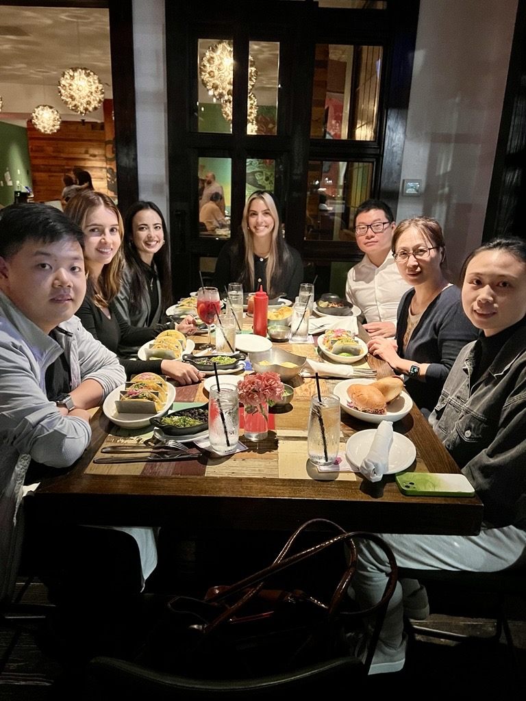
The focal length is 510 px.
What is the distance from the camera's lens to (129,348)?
2588 millimetres

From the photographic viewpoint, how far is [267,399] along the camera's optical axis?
132cm

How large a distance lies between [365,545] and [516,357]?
0.64 m

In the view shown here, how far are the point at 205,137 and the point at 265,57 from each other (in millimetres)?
688

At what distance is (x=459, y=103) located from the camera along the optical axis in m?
3.63

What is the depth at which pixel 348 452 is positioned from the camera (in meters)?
1.25

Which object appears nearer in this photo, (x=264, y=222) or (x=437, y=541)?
(x=437, y=541)

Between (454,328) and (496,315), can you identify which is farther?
(454,328)

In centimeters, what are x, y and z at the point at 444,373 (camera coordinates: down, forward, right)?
(9, 200, 71)

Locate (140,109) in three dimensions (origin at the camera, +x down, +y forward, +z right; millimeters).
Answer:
(-1710, 3619, -871)

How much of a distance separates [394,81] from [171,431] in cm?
324

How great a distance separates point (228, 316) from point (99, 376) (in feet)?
1.93

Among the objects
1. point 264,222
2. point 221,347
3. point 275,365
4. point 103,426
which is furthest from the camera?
point 264,222

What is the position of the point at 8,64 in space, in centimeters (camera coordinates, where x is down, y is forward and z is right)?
(-391, 699, -348)

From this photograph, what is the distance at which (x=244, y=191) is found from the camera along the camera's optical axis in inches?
145

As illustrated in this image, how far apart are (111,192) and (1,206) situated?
6.52 feet

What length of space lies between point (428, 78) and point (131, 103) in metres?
2.08

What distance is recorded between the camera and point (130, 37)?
136 inches

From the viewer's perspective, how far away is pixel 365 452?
1266 mm

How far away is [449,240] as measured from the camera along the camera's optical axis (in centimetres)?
396

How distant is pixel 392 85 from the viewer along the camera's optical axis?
11.6ft

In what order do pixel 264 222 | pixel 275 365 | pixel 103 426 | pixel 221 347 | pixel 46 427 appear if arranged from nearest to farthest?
pixel 46 427 → pixel 103 426 → pixel 275 365 → pixel 221 347 → pixel 264 222

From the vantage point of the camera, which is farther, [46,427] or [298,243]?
[298,243]
